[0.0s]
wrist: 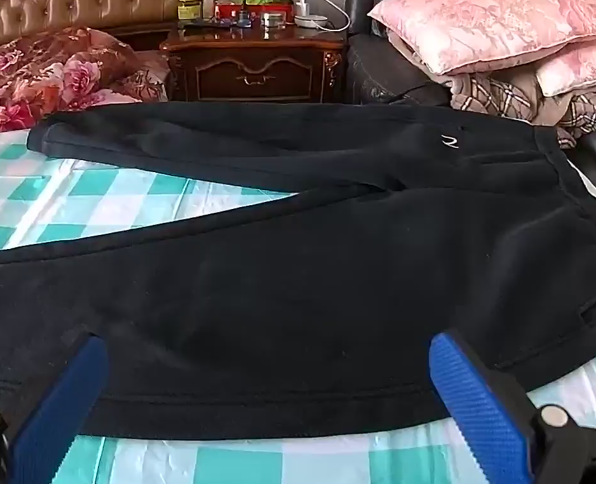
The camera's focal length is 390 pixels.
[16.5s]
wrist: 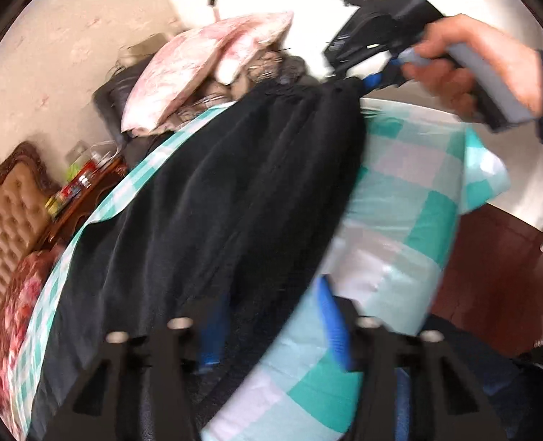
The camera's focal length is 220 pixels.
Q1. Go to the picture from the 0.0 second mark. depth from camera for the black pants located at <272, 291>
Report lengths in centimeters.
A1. It's roughly 32.2 cm from the lens.

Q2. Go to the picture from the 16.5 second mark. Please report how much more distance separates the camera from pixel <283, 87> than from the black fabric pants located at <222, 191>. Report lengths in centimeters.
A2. Just about 8.5 cm.

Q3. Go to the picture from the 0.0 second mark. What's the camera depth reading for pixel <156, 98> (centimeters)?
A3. It's 104.9 cm away.

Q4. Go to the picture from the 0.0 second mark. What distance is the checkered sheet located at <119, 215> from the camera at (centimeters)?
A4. 40.4 cm from the camera.

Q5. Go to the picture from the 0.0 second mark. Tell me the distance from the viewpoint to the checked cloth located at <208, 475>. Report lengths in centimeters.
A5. 21.4 cm, roughly.

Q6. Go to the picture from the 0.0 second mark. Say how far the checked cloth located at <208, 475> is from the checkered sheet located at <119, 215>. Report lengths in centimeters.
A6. roughly 29.7 cm

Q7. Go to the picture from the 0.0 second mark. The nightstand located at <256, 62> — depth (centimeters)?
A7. The camera is 110.0 cm from the nightstand located at <256, 62>.

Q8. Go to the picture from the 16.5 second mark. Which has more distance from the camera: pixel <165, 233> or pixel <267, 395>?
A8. That would be pixel <165, 233>.

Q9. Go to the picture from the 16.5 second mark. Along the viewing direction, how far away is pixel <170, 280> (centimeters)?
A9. I'd estimate 14.8 cm.

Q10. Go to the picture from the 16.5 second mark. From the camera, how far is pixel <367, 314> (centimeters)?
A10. That's 10.6 cm.

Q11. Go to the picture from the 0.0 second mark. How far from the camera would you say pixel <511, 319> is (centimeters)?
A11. Its depth is about 29.2 cm.

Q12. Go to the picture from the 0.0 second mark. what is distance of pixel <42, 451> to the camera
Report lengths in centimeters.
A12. Roughly 6.5 cm.

